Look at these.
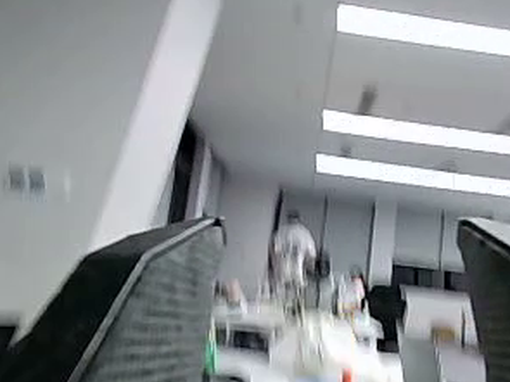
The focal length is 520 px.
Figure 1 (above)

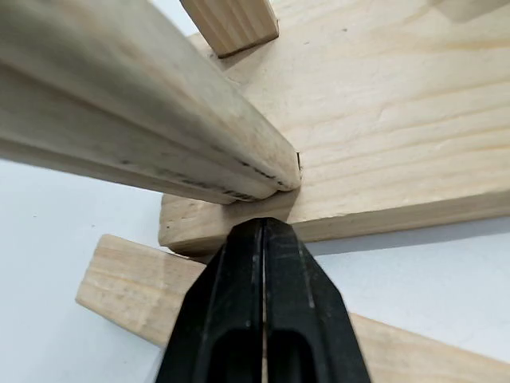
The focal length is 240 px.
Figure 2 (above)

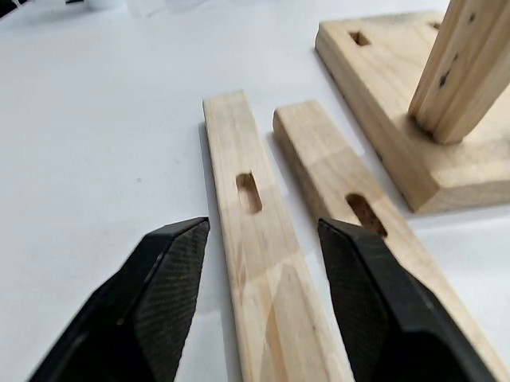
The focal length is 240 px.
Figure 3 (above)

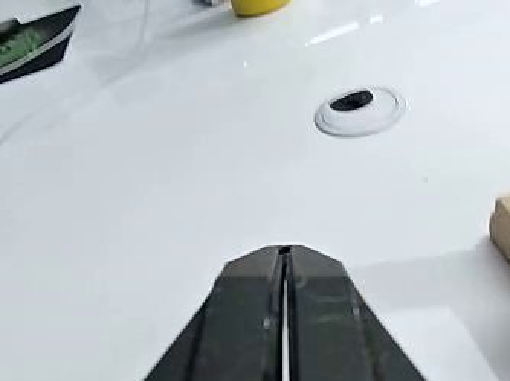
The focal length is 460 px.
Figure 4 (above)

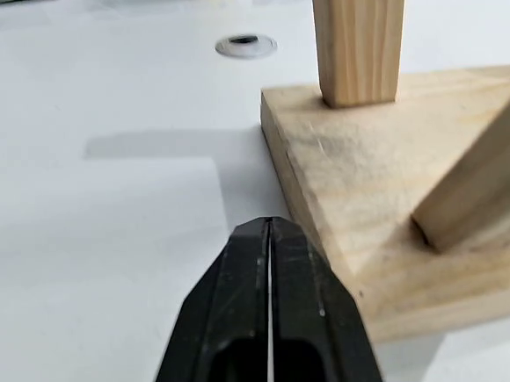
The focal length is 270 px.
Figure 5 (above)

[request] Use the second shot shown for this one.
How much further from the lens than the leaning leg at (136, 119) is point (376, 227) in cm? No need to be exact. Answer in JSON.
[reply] {"result_cm": 5}
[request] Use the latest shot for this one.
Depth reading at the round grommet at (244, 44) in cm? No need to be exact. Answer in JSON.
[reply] {"result_cm": 26}
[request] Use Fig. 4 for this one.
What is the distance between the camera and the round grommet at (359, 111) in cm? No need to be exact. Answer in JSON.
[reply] {"result_cm": 29}
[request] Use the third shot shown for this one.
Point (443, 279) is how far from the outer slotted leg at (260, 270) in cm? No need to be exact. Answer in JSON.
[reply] {"result_cm": 8}
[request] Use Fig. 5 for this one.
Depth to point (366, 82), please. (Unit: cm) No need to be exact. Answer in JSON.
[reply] {"result_cm": 13}
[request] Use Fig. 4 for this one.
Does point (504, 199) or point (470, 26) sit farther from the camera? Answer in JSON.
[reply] {"result": "point (470, 26)"}
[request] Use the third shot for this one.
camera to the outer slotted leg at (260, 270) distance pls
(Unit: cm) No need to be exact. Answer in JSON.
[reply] {"result_cm": 11}
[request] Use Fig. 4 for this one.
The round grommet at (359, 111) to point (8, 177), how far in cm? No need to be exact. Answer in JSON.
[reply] {"result_cm": 26}
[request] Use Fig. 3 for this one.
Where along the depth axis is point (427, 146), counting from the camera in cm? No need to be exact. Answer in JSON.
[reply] {"result_cm": 14}
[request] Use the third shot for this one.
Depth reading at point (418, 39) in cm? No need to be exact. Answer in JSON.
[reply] {"result_cm": 22}
